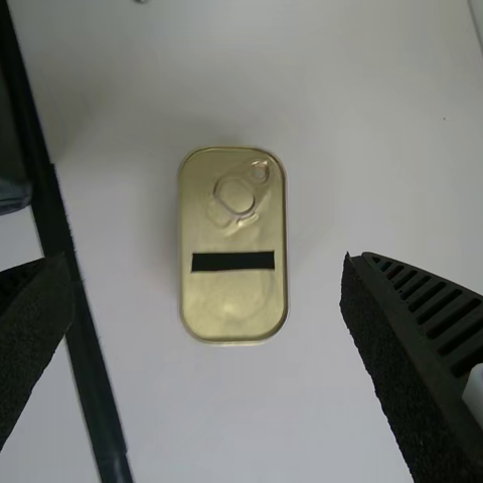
- the gold tin span across: 5 centimetres
- the gold tin end-to-end length: 10 centimetres
- the gold tin camera range: 20 centimetres
